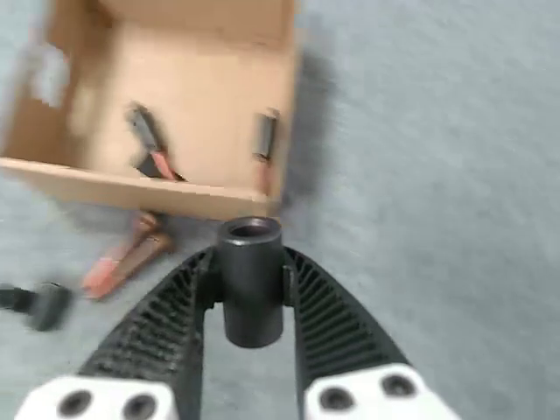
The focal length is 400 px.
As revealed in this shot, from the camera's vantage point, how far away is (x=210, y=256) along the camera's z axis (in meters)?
0.13

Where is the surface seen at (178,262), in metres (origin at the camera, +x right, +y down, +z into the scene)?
(-0.074, 0.045, 0.307)

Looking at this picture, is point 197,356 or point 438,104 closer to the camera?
point 197,356

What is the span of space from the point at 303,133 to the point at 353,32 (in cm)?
12.3

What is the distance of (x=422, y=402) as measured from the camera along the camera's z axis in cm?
7.4

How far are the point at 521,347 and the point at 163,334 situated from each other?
30.3 centimetres

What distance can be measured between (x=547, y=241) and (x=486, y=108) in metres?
0.13

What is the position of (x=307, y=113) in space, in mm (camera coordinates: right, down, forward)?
(30, -83, 358)

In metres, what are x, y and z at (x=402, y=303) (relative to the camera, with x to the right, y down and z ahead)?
(0.097, 0.075, 0.304)

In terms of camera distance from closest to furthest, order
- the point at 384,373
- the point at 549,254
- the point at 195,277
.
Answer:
1. the point at 384,373
2. the point at 195,277
3. the point at 549,254

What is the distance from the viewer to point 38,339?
0.938ft

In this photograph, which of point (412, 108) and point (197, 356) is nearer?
point (197, 356)

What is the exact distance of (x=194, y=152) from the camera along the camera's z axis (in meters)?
0.33

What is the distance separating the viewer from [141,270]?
0.30m

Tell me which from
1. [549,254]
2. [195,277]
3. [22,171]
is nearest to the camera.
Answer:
[195,277]

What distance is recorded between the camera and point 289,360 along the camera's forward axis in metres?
0.29

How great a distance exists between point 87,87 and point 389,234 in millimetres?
285

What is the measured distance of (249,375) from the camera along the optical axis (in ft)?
0.93

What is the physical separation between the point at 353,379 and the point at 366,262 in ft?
0.80

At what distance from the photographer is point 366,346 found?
91 mm

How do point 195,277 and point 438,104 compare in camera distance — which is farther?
point 438,104

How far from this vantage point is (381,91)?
1.207 ft
